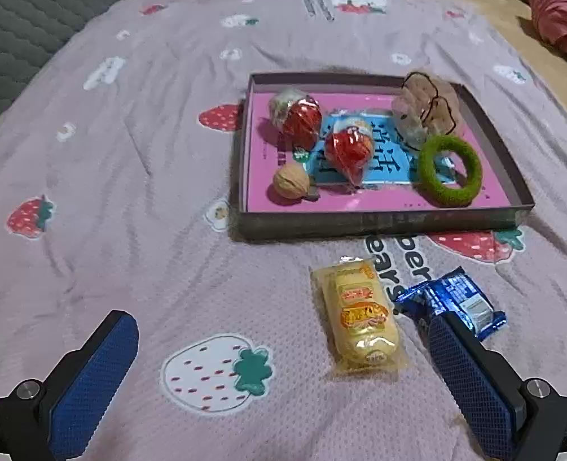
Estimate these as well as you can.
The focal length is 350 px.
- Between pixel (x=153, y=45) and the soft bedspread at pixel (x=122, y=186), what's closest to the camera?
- The soft bedspread at pixel (x=122, y=186).
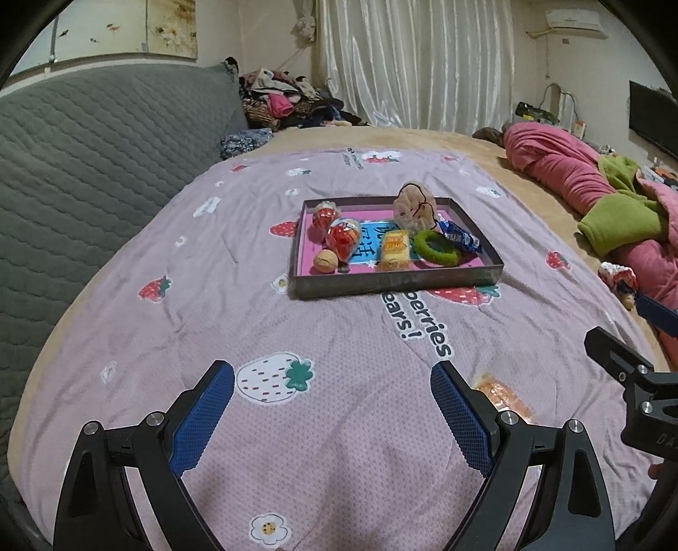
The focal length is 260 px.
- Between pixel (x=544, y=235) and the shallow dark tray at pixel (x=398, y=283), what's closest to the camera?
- The shallow dark tray at pixel (x=398, y=283).
